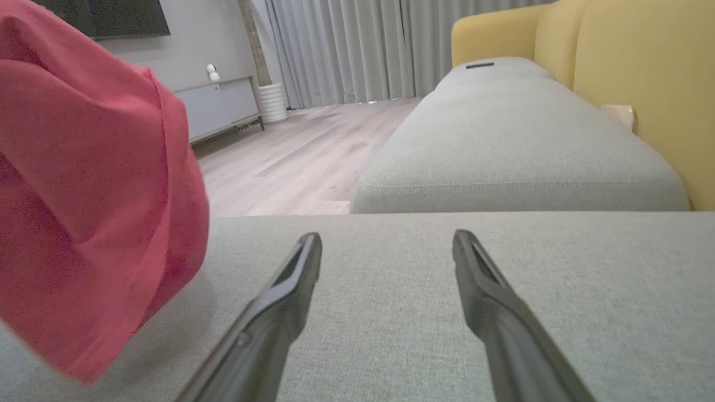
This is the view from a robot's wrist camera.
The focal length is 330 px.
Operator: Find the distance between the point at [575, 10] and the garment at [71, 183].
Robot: About 5.5 feet.
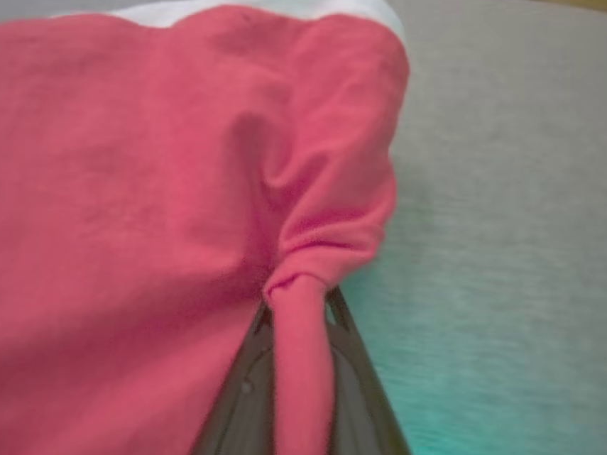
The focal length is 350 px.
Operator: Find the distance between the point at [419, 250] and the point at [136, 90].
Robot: About 0.4 feet.
